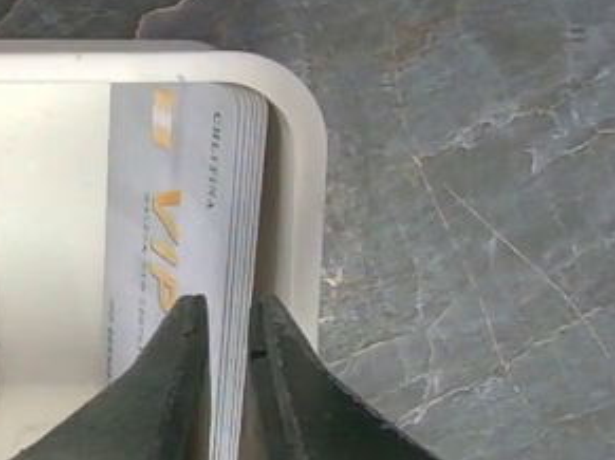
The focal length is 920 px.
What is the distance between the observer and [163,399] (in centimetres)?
9.9

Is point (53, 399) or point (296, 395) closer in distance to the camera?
point (296, 395)

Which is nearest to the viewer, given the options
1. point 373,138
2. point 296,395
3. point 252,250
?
point 296,395

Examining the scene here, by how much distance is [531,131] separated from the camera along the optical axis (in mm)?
218

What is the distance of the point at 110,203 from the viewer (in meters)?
0.206

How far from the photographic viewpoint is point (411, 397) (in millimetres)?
238

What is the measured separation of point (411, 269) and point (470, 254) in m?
0.015

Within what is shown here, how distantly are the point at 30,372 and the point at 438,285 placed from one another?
4.00 inches

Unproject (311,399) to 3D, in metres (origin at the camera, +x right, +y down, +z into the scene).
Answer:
(0.000, 0.018, 0.100)

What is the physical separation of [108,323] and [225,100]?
0.079 m

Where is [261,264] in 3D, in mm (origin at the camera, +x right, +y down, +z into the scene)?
(-9, 6, 172)

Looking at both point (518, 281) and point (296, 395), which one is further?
point (518, 281)

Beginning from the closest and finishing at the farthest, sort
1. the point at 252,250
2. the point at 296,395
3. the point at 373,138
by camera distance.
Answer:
the point at 296,395 < the point at 252,250 < the point at 373,138

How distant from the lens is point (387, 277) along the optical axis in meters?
0.226

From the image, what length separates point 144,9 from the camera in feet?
0.648

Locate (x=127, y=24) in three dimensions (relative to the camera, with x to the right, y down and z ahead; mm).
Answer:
(-40, -45, 198)

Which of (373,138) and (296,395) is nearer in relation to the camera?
(296,395)

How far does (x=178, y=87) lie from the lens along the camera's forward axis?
0.179m

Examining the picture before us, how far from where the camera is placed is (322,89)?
0.684ft

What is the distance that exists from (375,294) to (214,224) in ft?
0.222

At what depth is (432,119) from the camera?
21.4 cm

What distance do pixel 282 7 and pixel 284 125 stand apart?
0.055 meters

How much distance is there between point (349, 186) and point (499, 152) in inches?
1.42
